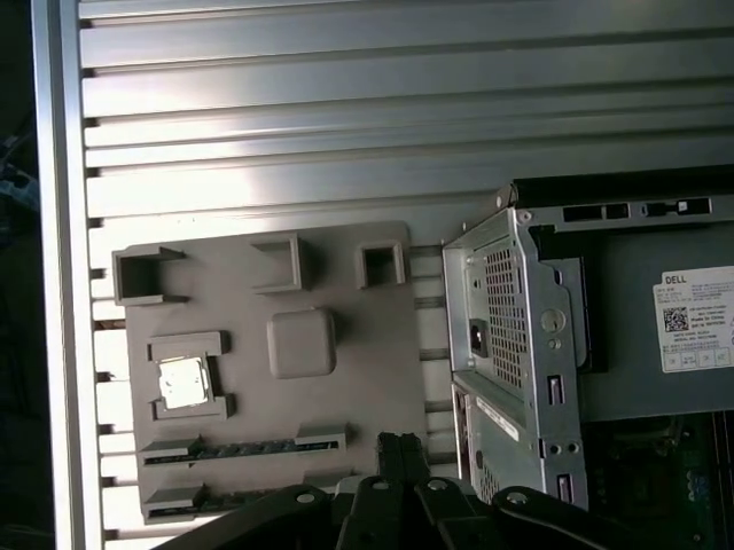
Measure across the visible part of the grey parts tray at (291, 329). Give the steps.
Actual size ≈ 21.6 cm
Opposite edges: (132, 383), (417, 351)
Size in the image = sqrt((417 - 132)^2 + (383 - 351)^2) = 287 px
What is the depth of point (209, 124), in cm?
35.4
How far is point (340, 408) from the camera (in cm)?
33.9
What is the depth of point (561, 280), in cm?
17.7
